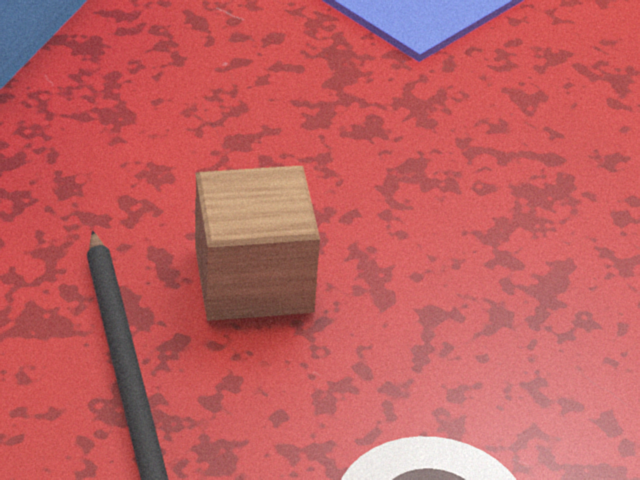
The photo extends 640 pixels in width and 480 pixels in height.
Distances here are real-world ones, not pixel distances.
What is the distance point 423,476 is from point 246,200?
0.111m

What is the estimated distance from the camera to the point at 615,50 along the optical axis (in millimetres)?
708

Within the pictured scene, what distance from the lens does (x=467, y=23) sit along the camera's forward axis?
70.9cm

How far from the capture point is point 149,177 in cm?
63.8

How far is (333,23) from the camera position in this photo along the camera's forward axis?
2.332ft

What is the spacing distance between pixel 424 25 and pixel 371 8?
0.90 inches

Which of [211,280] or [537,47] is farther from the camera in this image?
[537,47]

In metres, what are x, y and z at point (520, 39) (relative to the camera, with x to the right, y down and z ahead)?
(0.079, -0.079, 0.710)

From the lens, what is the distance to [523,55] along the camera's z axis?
70.2 centimetres

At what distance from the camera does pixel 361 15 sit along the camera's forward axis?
0.709 m

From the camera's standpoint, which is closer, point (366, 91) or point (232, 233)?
point (232, 233)

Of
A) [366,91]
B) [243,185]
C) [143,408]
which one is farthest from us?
[366,91]

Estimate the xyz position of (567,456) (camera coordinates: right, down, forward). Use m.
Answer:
(0.076, 0.066, 0.555)

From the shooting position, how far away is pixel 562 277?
2.009ft

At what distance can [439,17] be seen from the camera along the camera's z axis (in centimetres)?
71.1

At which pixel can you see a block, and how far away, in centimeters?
(256, 242), 56.7 centimeters

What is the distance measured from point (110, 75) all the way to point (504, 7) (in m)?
0.161

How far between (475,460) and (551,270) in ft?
0.356
